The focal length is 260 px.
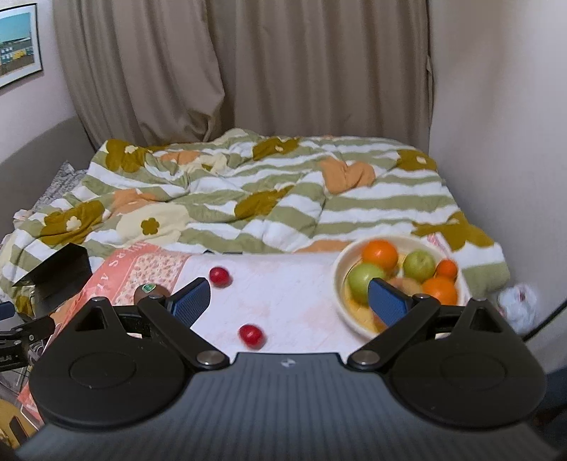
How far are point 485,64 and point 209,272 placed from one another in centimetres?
107.4

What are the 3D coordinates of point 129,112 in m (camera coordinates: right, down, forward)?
(-0.947, -0.629, 1.290)

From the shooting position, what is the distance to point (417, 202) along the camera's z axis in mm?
806

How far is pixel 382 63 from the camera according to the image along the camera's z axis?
1.16 meters

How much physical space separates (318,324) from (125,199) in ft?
3.05

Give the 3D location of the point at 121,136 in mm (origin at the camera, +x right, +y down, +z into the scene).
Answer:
(-1052, -515, 1383)

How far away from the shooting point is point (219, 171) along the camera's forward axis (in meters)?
1.10

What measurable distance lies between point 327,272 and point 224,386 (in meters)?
0.37

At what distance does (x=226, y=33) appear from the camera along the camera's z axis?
110.5cm

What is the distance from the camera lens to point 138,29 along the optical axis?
38.14 inches

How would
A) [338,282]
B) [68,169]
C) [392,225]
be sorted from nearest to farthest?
[338,282]
[392,225]
[68,169]

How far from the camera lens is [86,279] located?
662 millimetres

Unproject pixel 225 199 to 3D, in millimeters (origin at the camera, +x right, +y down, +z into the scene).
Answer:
(-215, -66, 906)

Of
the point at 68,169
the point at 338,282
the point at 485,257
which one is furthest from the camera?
the point at 68,169

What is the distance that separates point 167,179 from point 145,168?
0.428 feet

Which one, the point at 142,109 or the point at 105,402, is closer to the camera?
the point at 105,402

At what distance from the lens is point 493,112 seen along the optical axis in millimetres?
661

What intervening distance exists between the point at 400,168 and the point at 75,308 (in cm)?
112.5

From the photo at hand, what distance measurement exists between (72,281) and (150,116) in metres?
1.01

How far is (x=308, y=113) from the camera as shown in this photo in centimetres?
139.1

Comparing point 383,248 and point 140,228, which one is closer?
point 383,248

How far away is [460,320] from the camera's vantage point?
0.07 meters

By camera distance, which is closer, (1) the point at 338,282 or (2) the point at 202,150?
(1) the point at 338,282
